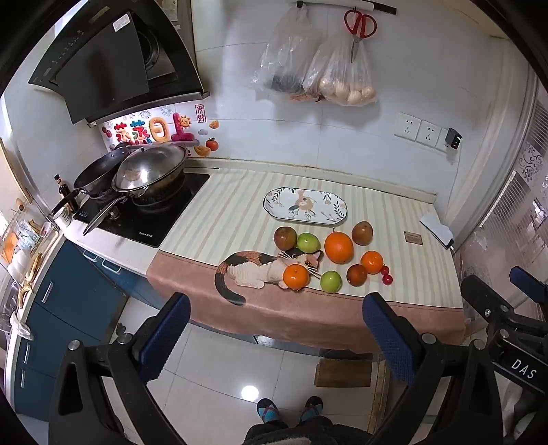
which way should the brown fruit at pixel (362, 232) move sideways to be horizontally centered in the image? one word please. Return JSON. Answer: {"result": "left"}
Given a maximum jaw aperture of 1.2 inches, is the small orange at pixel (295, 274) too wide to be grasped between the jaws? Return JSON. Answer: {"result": true}
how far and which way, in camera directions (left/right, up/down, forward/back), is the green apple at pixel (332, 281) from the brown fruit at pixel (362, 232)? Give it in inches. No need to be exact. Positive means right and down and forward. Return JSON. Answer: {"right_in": -5, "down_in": 5, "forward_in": -4}
